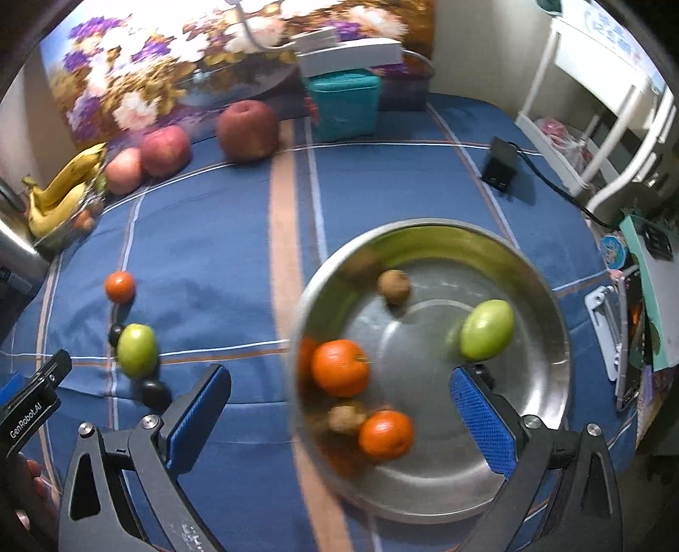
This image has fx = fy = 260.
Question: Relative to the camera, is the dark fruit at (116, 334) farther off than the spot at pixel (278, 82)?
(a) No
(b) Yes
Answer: (a)

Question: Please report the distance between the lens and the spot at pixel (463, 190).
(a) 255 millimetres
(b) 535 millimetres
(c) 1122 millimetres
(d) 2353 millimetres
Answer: (a)

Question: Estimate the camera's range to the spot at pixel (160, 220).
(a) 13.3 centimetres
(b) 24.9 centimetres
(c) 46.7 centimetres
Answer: (b)

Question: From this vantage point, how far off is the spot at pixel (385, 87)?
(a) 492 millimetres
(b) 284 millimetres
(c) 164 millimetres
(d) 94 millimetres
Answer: (b)

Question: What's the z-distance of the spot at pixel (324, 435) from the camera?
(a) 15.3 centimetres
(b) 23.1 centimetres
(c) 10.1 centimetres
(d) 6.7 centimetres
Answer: (a)

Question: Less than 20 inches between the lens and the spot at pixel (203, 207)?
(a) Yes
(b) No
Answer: (a)

